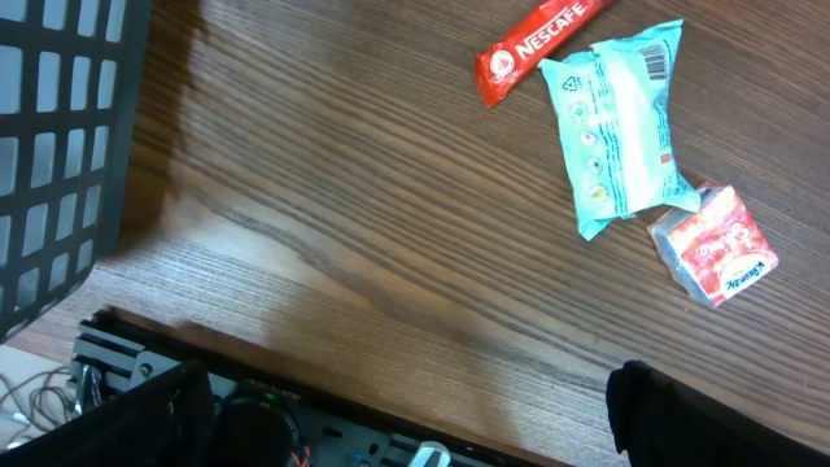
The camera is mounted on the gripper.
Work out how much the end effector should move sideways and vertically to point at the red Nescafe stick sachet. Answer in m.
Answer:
Right by 0.061 metres and up by 0.054 metres.
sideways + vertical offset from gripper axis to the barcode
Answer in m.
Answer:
Right by 0.139 metres and up by 0.059 metres.
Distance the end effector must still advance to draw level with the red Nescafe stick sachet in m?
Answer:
Approx. 0.219 metres.
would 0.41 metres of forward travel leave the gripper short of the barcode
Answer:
No.
